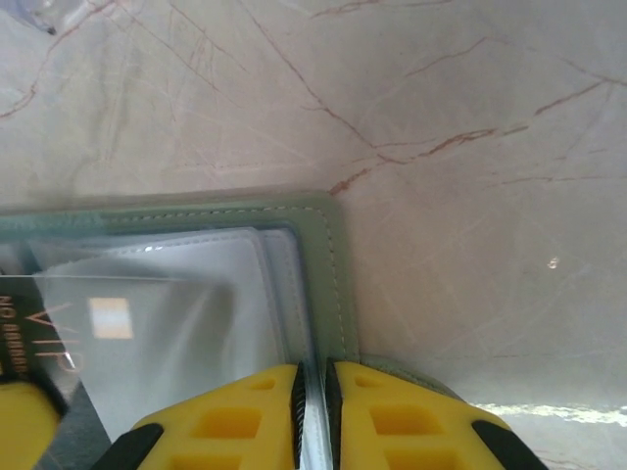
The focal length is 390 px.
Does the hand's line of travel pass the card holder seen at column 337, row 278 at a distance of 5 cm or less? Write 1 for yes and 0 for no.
1
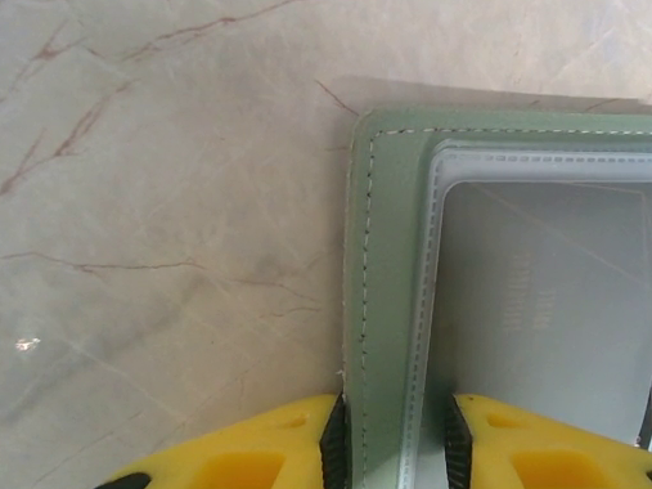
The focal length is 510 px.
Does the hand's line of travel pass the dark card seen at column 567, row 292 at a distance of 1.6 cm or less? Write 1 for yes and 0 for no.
0
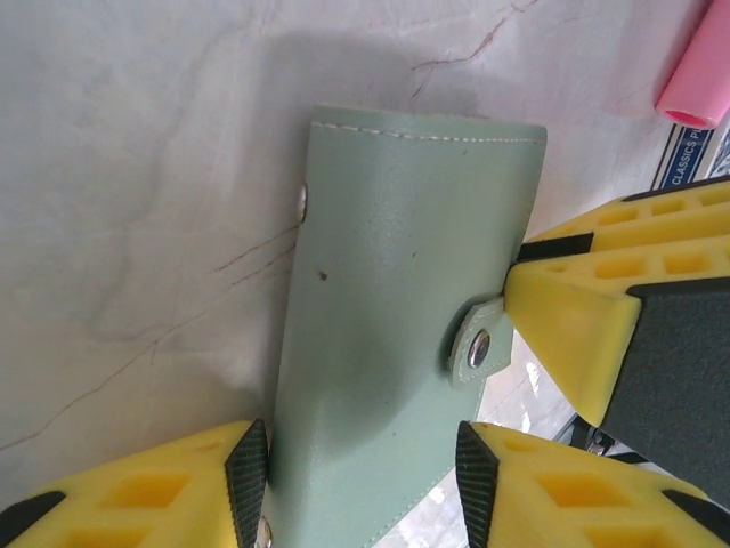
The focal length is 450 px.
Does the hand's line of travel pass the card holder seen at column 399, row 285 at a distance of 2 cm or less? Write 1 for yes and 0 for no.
0
